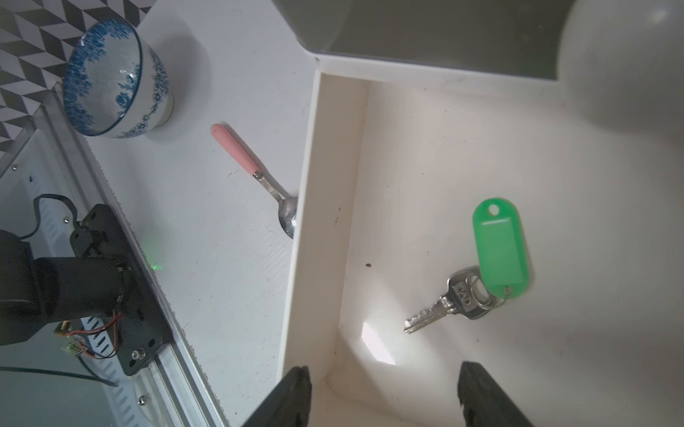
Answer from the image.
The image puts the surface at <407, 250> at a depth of 7.1 in.
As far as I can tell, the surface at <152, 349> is 11.7 in from the camera.
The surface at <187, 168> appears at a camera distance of 14.0 in.
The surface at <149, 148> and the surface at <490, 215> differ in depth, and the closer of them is the surface at <490, 215>.
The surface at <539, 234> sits 6.0 in from the camera.
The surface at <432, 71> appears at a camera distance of 3.5 in.
